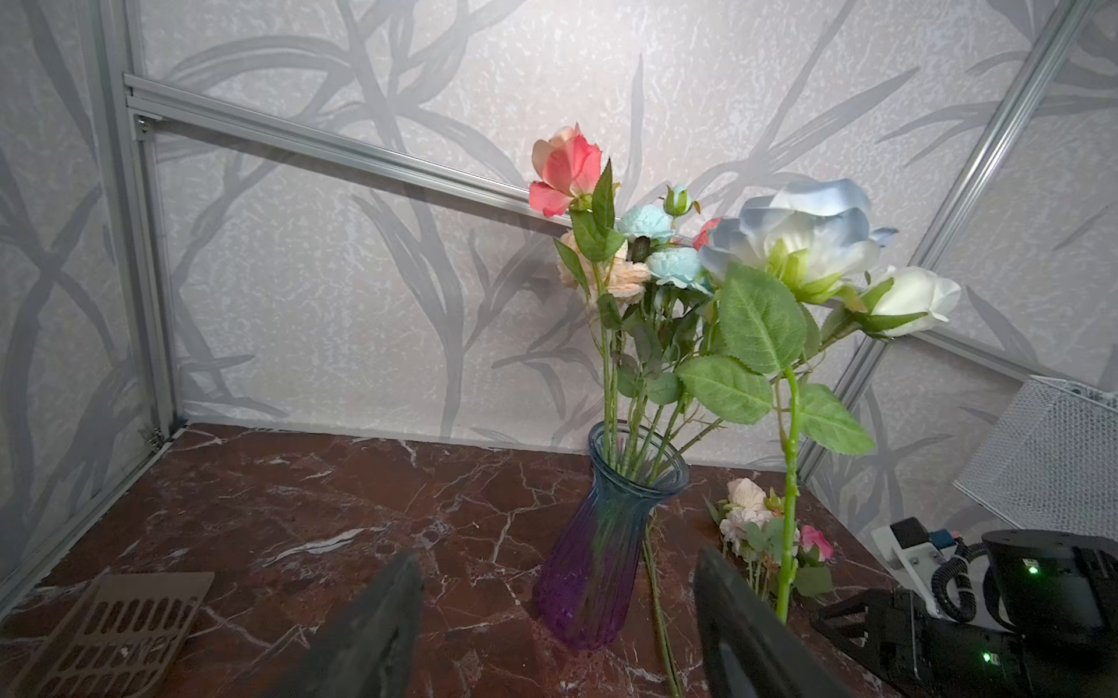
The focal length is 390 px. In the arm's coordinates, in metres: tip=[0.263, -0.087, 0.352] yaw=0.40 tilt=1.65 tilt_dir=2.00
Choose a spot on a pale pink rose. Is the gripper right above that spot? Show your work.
Pale pink rose: pixel (565, 158)
Where the gripper would land: below the image
Gap right in the image ≈ -0.017 m
Gap up in the image ≈ 0.302 m
Image right, in the arm's axes = (cos(yaw), sin(yaw)) = (cos(0.40), sin(0.40)) = (0.921, 0.389)
Image up, in the arm's axes = (-sin(yaw), cos(yaw)) = (-0.389, 0.921)
Move = gap right × image right + gap up × image up = -0.017 × (0.921, 0.389) + 0.302 × (-0.389, 0.921) = (-0.133, 0.272) m
New position = tip + move = (0.263, -0.087) + (-0.133, 0.272) = (0.130, 0.185) m
Distance to move = √((-0.133)² + 0.272²) = 0.303 m
Lined up (within 0.02 m)? 0.303 ≥ 0.02, so no
